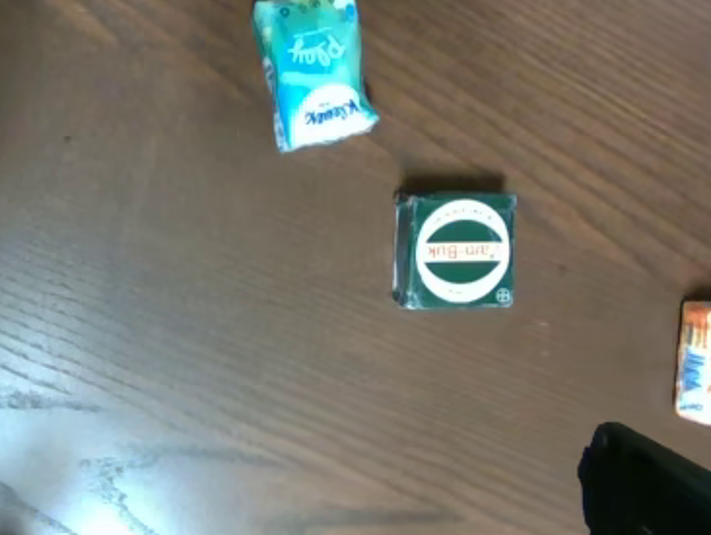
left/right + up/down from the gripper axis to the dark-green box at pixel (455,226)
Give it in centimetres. Right 9.8 cm, down 7.2 cm.
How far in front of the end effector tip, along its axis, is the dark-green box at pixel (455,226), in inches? 9.4 in.
